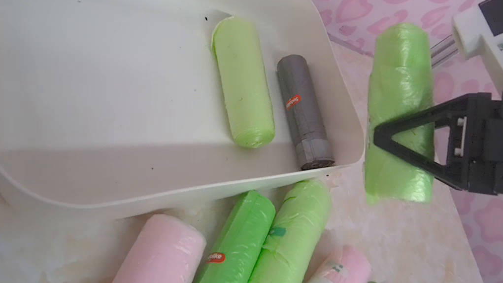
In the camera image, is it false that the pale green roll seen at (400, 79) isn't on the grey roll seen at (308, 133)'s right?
yes
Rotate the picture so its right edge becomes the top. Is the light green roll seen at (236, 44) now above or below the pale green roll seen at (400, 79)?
below
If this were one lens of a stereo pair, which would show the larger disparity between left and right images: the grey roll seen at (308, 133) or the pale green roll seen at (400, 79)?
the pale green roll
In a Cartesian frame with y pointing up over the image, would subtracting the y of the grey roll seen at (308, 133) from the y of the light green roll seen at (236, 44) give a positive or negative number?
positive
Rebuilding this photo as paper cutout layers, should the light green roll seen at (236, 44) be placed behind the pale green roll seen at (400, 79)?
yes
